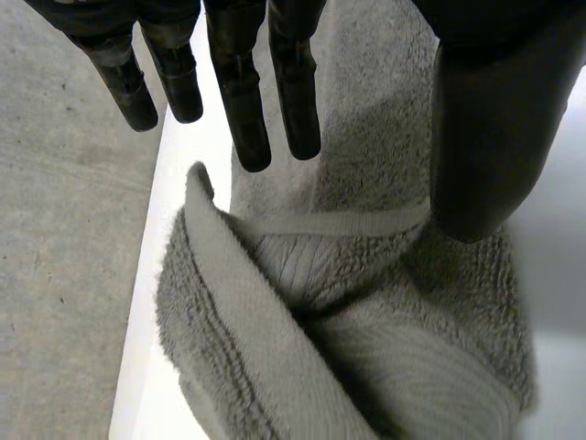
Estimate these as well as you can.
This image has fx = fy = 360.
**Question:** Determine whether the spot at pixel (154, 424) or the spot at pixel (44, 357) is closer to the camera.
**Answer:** The spot at pixel (154, 424)

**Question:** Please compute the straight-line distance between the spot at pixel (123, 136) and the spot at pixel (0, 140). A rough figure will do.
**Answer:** 17 centimetres

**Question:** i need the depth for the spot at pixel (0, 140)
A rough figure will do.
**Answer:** 53 centimetres

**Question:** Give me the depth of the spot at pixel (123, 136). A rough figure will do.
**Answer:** 64 centimetres

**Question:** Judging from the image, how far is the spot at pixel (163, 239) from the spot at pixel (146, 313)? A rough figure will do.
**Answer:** 11 centimetres

